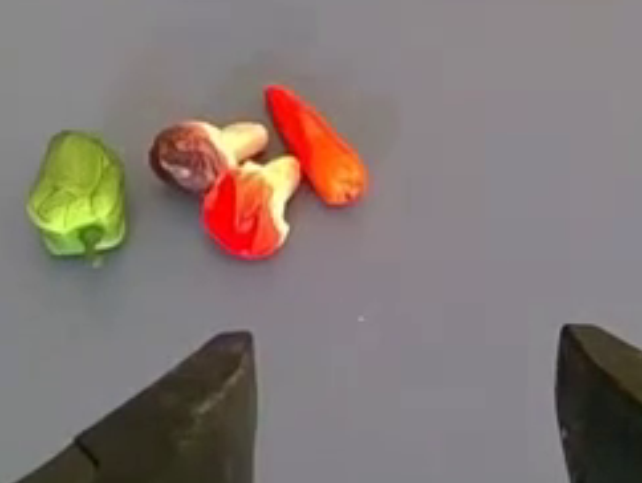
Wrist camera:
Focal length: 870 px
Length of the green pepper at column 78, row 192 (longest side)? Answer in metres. The physical length of the green pepper at column 78, row 192 comes to roughly 0.038 m.
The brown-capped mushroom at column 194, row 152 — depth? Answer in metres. Measured from the camera, the brown-capped mushroom at column 194, row 152 is 0.251 m away.
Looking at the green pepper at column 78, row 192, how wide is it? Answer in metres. Side to side, the width of the green pepper at column 78, row 192 is about 0.026 m.
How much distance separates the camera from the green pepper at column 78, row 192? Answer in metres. The distance between the lens and the green pepper at column 78, row 192 is 0.242 m.
